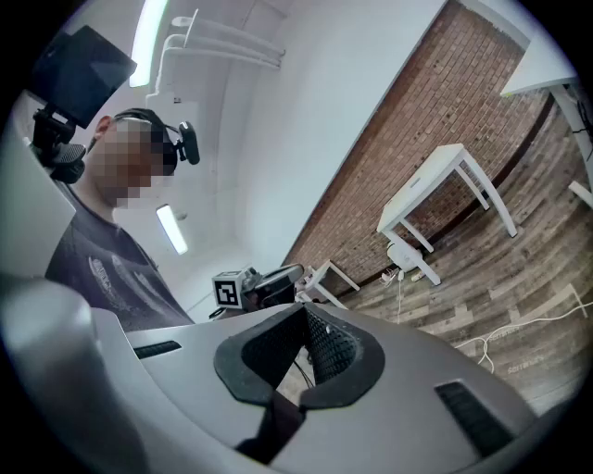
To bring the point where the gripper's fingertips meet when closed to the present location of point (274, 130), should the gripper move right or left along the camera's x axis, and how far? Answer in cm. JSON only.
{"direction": "left", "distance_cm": 34.6}

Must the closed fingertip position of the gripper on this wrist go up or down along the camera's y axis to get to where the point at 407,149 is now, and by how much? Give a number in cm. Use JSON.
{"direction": "up", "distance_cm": 89.3}

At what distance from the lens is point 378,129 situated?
1.094 m

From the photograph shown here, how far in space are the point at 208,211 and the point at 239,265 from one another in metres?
1.569

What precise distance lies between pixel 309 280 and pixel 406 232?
1583 millimetres

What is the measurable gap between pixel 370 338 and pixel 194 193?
116.19 inches

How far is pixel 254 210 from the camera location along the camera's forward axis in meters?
2.727

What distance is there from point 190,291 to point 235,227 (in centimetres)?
196.8

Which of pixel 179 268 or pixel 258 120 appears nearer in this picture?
pixel 258 120

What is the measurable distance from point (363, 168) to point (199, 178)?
2.500 m

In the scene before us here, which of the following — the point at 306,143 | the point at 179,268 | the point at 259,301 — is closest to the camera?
the point at 259,301

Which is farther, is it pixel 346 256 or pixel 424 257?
pixel 346 256

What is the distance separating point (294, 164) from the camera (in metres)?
1.717

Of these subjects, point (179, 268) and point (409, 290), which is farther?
point (179, 268)

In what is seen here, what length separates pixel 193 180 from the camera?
6.294 ft

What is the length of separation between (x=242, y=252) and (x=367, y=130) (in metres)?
3.744

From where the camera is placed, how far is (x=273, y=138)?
5.506 feet

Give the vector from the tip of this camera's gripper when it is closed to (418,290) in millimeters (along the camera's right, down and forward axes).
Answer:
(1127, 465, 955)

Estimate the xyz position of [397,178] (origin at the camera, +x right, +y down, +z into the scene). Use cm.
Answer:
(99.5, -60.2, 123.0)

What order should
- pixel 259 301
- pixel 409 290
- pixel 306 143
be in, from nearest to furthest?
1. pixel 259 301
2. pixel 409 290
3. pixel 306 143

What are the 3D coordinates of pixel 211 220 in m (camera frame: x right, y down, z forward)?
(-2.033, -0.350, 2.873)

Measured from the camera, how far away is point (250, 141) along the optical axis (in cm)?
191.7

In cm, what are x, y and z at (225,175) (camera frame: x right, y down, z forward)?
(-140.4, -113.3, 231.2)

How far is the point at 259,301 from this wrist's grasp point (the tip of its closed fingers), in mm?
196

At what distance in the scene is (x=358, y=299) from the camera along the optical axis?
2.017m

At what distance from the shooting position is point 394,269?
169.8 cm

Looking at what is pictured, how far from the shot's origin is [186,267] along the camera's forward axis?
9.366ft
